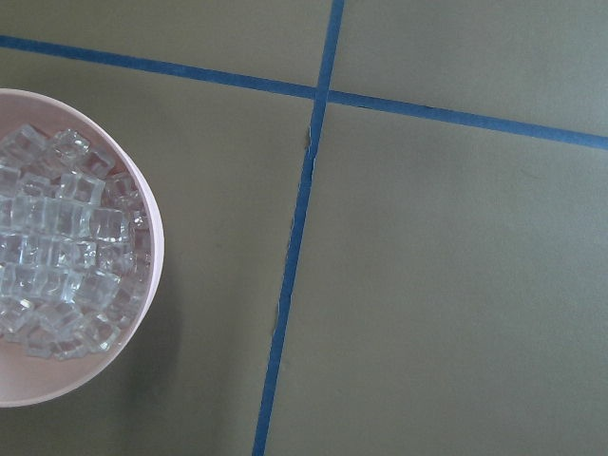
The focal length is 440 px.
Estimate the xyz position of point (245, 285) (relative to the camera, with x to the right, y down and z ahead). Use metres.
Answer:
(-0.050, 0.049, 0.369)

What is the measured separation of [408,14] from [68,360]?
378 mm

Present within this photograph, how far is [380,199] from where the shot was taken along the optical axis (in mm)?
367

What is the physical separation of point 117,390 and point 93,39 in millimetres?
297

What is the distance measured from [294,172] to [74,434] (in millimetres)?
290

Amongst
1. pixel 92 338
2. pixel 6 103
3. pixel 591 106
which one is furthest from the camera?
pixel 591 106

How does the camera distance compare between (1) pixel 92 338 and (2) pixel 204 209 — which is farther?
(2) pixel 204 209

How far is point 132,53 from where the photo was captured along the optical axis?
1.208 ft

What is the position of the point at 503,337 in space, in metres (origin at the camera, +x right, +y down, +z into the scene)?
(0.165, 0.093, 0.367)

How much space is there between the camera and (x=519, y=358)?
367 mm

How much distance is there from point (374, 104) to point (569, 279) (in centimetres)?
21.9

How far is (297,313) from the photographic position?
36.9 centimetres

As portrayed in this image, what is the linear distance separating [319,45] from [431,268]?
8.21 inches

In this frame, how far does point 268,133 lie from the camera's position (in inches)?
14.46

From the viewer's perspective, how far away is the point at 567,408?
367 millimetres

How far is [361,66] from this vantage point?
0.366 metres

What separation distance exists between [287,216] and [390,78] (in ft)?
0.471

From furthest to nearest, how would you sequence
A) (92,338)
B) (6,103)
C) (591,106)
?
(591,106) > (92,338) > (6,103)

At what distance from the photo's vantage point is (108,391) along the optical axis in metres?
0.372

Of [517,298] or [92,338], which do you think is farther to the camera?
[517,298]

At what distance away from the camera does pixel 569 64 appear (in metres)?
0.364

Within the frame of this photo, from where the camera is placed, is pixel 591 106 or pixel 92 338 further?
pixel 591 106

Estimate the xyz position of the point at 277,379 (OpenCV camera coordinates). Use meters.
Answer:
(-0.023, 0.129, 0.370)
